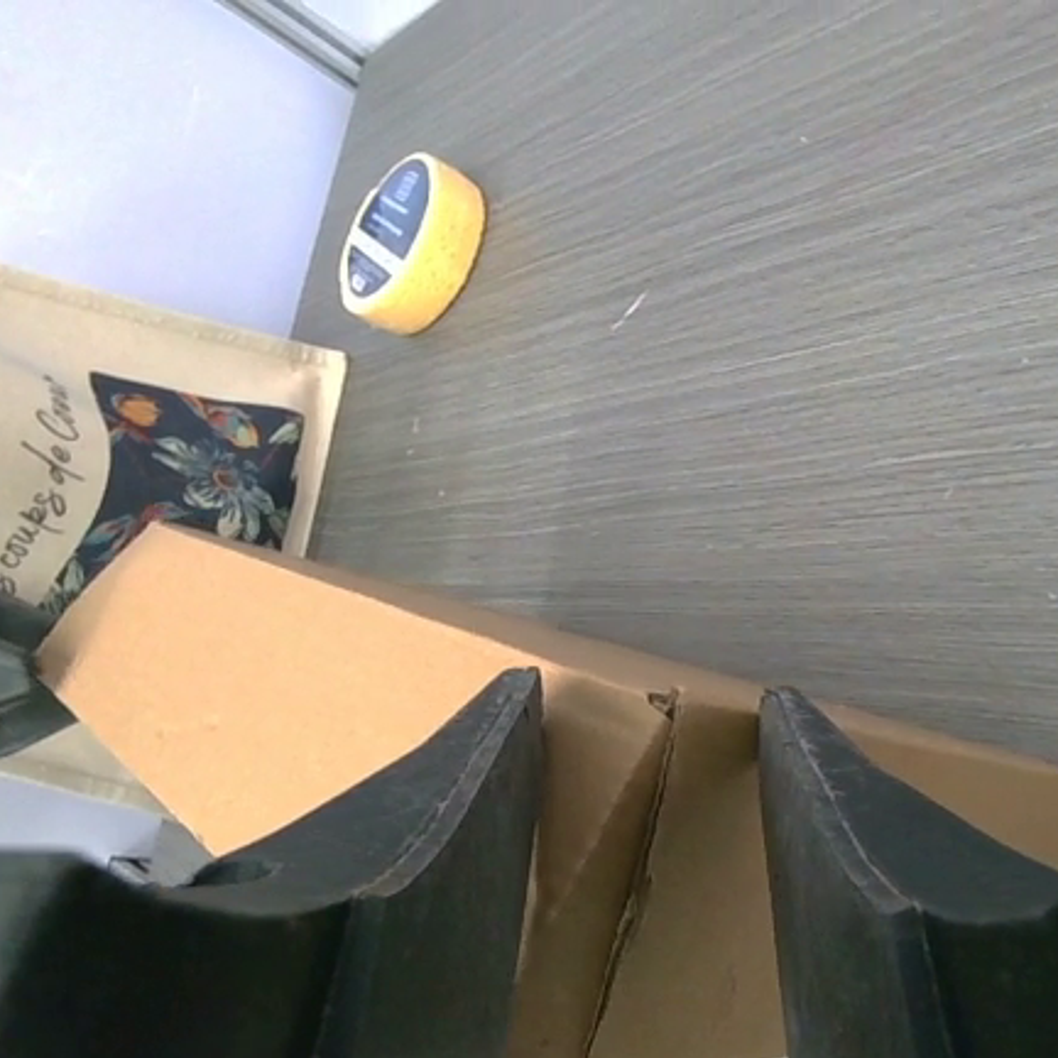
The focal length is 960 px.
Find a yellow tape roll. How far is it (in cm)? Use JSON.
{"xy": [415, 233], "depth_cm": 57.1}
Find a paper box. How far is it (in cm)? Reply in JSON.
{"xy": [253, 679], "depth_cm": 21.3}
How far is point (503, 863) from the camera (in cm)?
10.7
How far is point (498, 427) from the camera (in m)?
0.527
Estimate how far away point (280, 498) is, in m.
0.635
